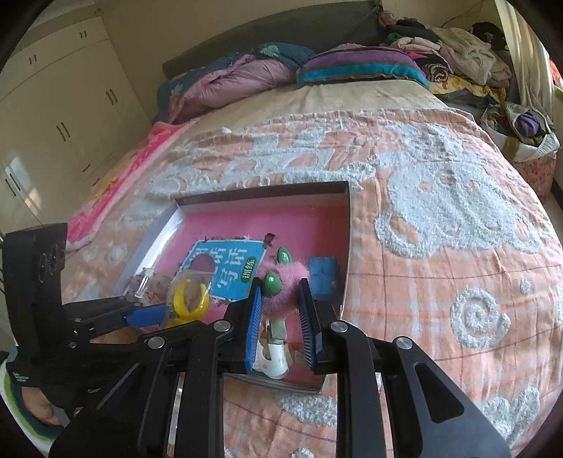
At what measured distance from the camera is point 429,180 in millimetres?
260

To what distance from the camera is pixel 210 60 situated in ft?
4.856

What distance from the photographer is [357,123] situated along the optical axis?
439mm

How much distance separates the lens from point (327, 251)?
23.3 cm

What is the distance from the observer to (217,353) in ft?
0.220

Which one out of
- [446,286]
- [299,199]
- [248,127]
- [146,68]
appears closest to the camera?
[446,286]

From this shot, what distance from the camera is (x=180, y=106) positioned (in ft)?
3.373

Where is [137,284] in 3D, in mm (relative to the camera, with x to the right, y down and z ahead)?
(-193, 72, 240)

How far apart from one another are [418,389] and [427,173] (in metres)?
0.328

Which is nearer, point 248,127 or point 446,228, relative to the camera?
point 446,228

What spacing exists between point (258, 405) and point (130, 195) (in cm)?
71.0

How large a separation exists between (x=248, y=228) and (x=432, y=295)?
0.239 meters

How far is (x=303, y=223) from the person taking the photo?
0.891 ft

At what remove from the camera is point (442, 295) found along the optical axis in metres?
0.155

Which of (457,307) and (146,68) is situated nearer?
(457,307)

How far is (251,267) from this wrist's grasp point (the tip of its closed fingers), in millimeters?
121

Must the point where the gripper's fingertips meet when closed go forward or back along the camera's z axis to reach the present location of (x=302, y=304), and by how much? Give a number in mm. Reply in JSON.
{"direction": "back", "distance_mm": 29}

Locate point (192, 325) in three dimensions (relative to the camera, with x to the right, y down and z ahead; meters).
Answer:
(-0.035, 0.038, 0.076)

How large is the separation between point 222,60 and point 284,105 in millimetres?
748

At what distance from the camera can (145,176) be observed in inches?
25.32

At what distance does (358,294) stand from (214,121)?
97.4 cm

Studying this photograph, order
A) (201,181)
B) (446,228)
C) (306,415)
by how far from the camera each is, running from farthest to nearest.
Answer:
(201,181) > (446,228) > (306,415)

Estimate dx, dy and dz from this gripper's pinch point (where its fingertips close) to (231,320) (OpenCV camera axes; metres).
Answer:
(-0.022, 0.001, -0.045)

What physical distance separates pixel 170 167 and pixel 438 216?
2.235ft

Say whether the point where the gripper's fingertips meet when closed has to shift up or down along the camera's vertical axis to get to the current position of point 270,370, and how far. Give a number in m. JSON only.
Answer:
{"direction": "down", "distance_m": 0.070}

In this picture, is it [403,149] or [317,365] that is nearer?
[317,365]

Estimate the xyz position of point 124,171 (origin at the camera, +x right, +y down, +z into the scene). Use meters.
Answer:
(-0.685, -0.266, 0.747)
